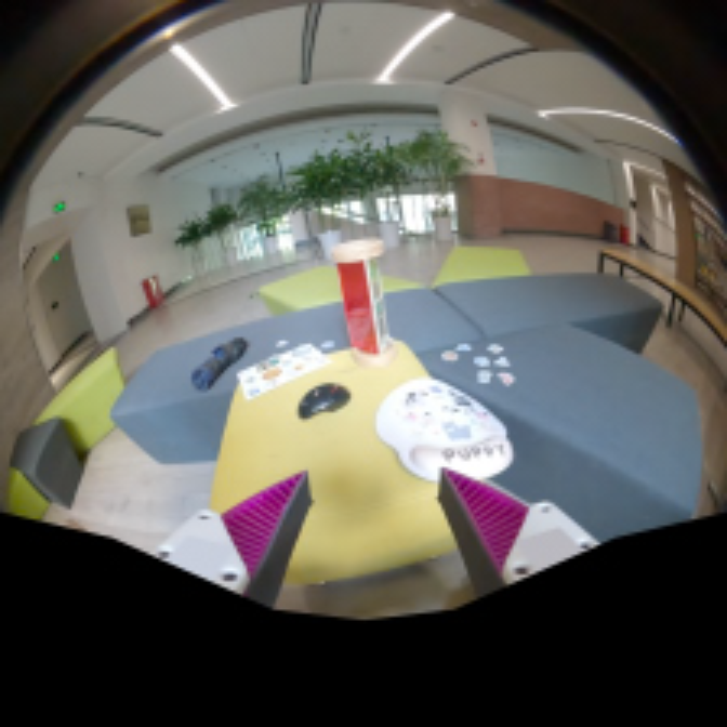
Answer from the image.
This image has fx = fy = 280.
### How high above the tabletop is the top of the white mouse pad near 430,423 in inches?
Approx. 0.7in.

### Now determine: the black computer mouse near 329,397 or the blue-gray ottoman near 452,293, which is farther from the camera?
The blue-gray ottoman.

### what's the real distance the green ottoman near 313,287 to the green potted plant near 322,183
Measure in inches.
Approx. 112.1in.

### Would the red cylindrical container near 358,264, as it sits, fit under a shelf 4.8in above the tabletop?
No.

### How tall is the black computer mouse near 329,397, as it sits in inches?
Approx. 1.1in.

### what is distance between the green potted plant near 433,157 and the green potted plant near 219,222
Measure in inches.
Approx. 179.2in.

